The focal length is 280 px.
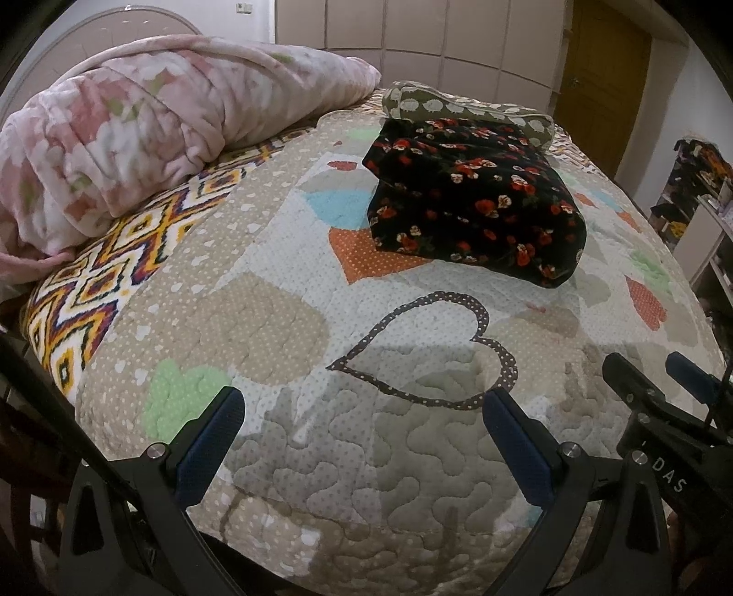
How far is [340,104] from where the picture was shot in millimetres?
661

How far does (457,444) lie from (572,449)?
0.316 feet

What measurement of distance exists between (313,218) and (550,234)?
9.30 inches

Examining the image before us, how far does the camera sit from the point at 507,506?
11.8cm

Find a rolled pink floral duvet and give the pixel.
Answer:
(138, 138)

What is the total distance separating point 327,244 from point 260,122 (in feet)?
1.26

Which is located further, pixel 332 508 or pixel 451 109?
pixel 451 109

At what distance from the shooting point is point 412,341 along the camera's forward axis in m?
0.20

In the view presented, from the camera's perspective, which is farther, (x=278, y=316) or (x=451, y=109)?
(x=451, y=109)

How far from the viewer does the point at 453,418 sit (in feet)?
0.52

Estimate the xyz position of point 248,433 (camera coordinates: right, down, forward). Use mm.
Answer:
(-68, 74, 143)

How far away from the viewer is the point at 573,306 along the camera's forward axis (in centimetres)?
22.2

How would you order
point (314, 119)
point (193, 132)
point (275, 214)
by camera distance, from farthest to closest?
point (314, 119), point (193, 132), point (275, 214)

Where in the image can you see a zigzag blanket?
(101,284)

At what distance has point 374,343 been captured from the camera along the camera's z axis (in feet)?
0.63

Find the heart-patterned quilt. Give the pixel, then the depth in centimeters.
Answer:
(284,321), 20.1 centimeters

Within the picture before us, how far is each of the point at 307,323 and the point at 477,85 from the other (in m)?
2.24

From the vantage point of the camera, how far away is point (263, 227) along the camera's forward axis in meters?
0.28

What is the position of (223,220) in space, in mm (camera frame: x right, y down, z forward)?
(-164, -100, 287)

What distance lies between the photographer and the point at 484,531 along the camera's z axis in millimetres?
111
